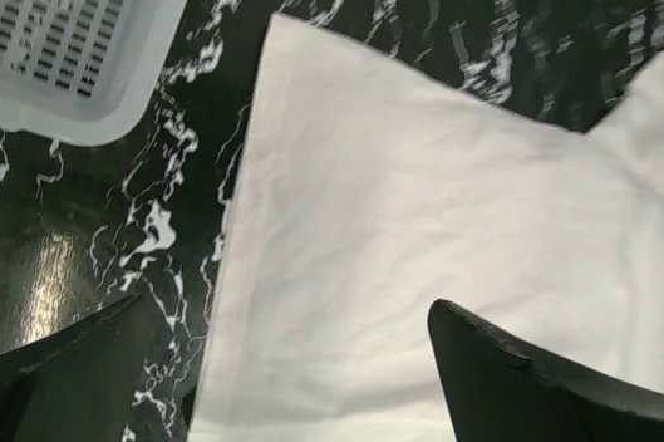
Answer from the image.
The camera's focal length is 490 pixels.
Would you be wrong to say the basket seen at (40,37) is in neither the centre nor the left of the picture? yes
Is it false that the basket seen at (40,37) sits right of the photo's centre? yes
